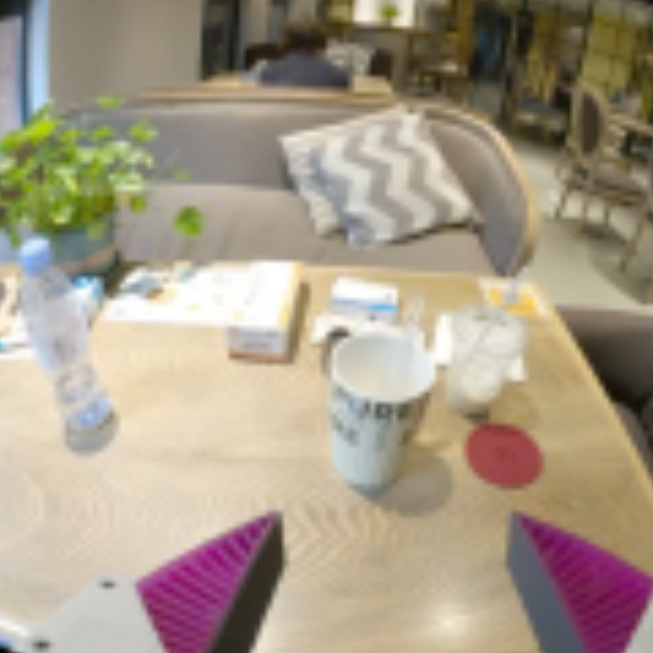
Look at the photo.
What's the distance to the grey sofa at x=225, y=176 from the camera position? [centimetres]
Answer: 158.2 cm
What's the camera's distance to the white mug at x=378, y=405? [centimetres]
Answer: 36.9 cm
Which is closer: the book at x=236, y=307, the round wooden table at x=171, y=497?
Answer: the round wooden table
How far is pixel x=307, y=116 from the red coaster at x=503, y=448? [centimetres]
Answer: 132.5 cm
